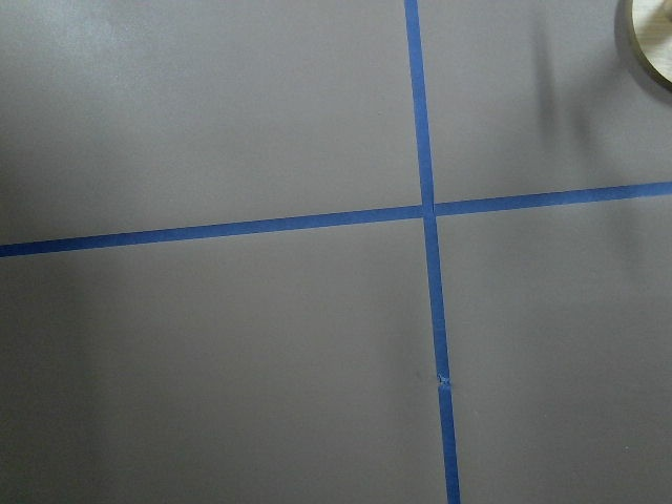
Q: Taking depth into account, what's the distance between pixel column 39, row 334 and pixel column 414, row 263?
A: about 31.2 cm
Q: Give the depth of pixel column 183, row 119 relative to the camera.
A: about 38.9 cm
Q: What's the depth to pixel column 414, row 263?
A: about 37.7 cm
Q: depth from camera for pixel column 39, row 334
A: about 40.2 cm
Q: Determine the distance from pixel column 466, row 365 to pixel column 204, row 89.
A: about 29.8 cm
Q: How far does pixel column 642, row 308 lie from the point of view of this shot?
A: about 36.5 cm
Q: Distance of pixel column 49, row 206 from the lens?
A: about 39.9 cm
